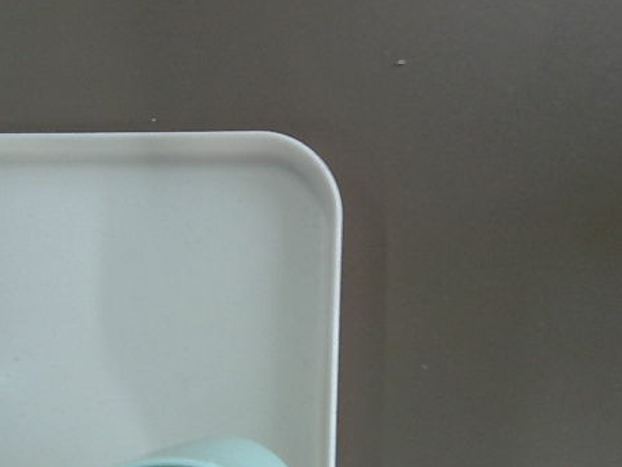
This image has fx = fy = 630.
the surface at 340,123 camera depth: 10.4 in
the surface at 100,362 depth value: 10.6 in
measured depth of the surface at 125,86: 11.0 in
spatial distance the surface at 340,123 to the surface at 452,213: 2.3 in
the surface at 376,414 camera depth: 9.8 in
